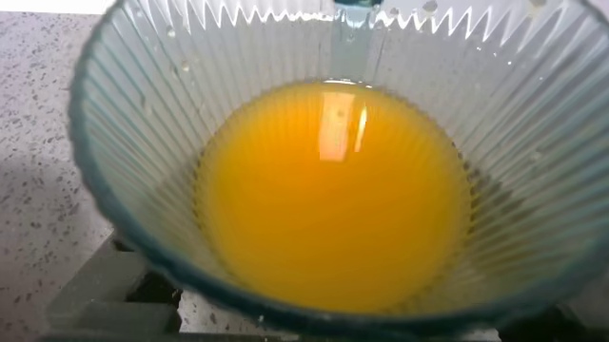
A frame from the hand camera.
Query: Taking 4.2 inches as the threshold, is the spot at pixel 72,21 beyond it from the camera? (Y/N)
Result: Y
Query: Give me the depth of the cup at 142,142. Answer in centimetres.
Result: Around 9.5 centimetres
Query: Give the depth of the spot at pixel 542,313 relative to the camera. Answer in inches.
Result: Around 2.5 inches
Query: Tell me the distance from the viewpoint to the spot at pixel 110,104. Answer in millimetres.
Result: Around 87 millimetres
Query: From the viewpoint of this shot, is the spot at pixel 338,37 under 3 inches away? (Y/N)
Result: N
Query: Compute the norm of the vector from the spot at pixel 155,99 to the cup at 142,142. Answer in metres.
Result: Around 0.017 metres
